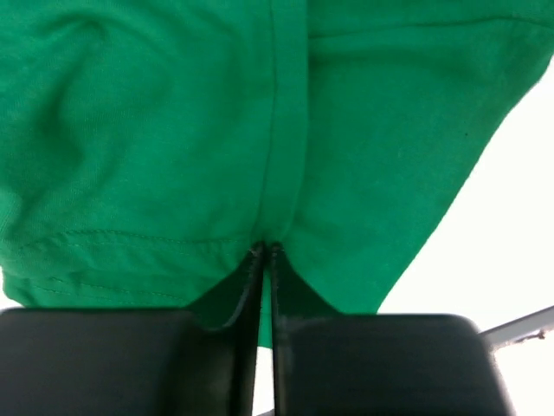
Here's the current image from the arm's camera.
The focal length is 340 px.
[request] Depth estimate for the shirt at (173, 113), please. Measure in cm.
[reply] 11.7 centimeters
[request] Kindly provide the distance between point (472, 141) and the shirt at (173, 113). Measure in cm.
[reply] 11.4 centimeters
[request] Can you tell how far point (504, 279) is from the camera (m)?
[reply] 0.177 meters
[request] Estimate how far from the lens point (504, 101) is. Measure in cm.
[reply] 12.4 centimeters
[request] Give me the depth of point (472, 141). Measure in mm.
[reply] 132 millimeters
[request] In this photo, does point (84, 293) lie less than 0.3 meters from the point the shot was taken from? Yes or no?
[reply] yes
